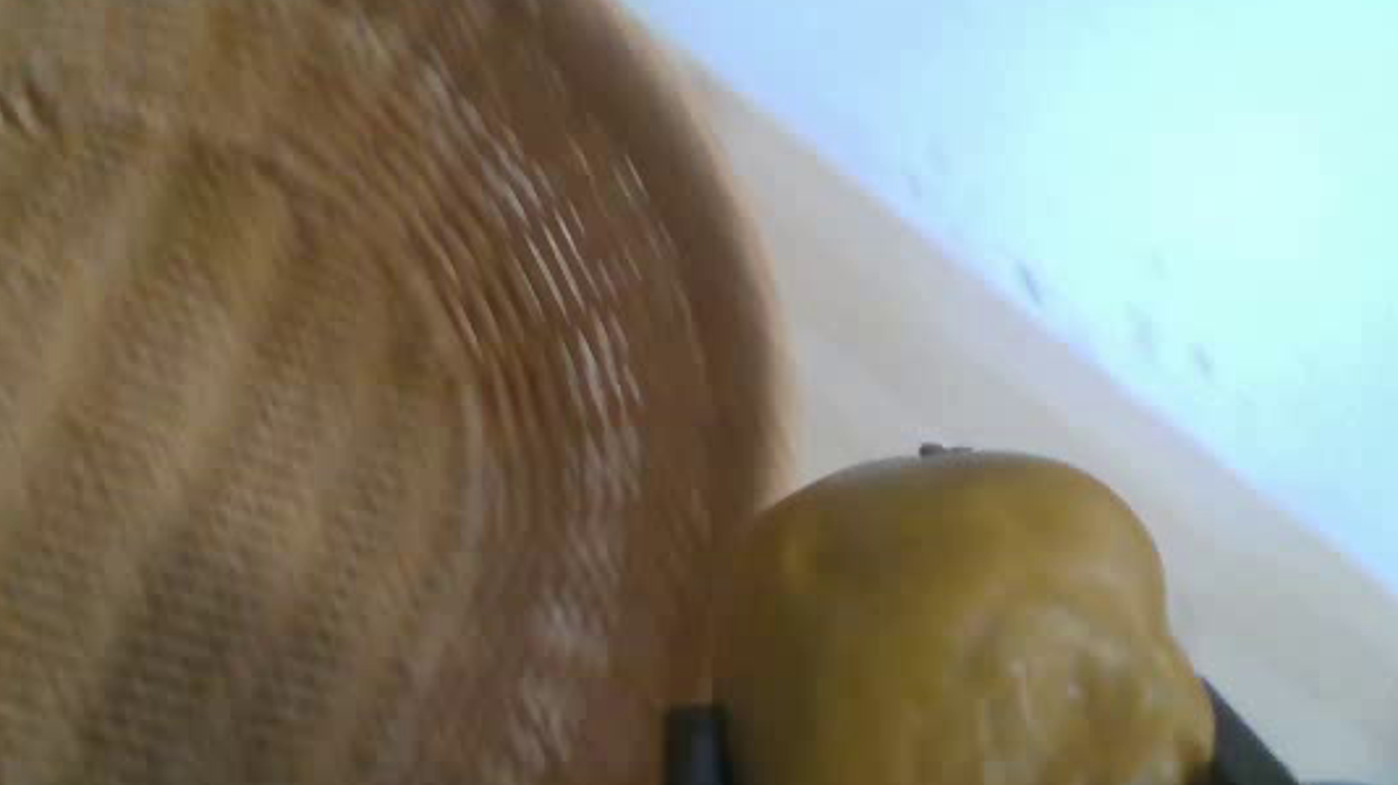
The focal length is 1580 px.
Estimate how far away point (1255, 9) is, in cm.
48.2
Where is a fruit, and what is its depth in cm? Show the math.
Pixel: (964, 720)
Edge pixels: (731, 735), (1213, 735)
Span in the image = 1213 - 731 = 482 px
Actual span ≈ 4.8 cm
Depth = focal length * actual span / span in the image = 1580 * 4.8 / 482 = 15.7 cm
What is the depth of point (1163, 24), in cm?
46.8
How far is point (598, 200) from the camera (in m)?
0.345
